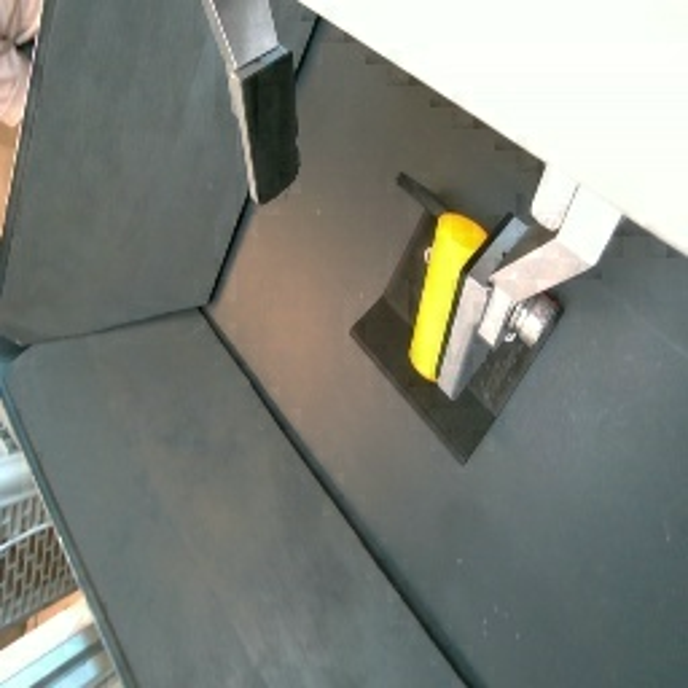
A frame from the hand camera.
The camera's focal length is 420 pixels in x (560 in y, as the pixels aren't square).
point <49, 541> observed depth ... 975 millimeters
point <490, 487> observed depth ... 332 millimeters
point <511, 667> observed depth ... 331 millimeters
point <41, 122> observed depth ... 396 millimeters
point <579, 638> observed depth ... 304 millimeters
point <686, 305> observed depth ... 263 millimeters
